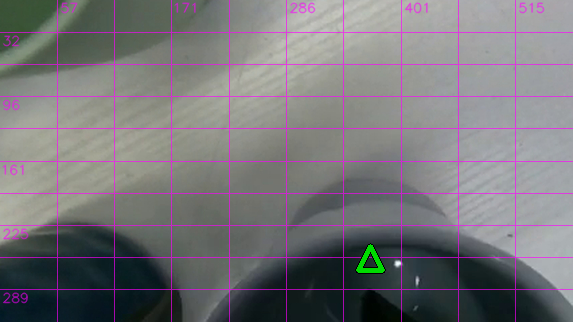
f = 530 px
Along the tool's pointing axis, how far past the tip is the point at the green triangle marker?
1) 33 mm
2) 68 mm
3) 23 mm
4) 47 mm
1

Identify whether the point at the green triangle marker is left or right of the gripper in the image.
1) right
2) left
1

